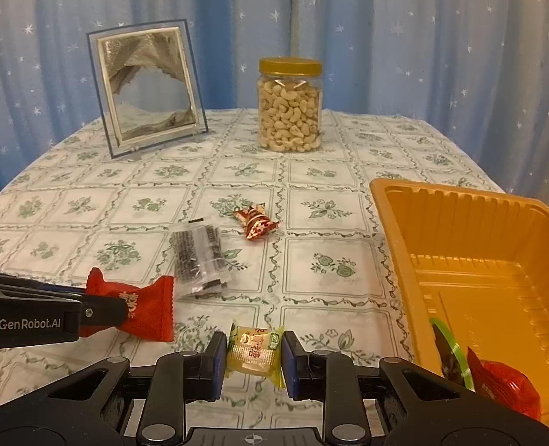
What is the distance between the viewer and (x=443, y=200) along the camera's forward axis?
0.874 feet

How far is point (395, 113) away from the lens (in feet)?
2.38

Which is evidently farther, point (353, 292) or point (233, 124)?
point (233, 124)

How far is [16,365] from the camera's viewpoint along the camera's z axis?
17.2 cm

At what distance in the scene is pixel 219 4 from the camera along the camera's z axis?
65.2cm

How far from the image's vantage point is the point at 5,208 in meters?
0.37

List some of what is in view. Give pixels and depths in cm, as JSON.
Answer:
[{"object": "cashew jar", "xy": [290, 104], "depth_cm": 44.6}, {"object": "small yellow-green sweet", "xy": [254, 349], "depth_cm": 12.7}, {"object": "red wrapped sweet", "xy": [501, 384], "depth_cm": 12.2}, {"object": "green-edged packet", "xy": [447, 352], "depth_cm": 16.0}]

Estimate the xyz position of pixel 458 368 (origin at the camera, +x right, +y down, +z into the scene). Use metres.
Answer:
(0.107, 0.079, 0.151)

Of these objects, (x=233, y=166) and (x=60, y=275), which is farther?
(x=233, y=166)

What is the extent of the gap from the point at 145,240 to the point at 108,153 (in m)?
0.29

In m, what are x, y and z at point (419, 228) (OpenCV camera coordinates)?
(0.131, 0.002, 0.275)

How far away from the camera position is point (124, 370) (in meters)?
0.07

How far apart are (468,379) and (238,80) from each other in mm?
713

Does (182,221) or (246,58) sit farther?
(246,58)

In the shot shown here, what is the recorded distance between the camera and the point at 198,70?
2.393 feet

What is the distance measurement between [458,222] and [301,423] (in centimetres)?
22.5

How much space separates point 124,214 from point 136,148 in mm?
172

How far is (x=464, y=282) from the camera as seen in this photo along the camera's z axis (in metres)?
0.26
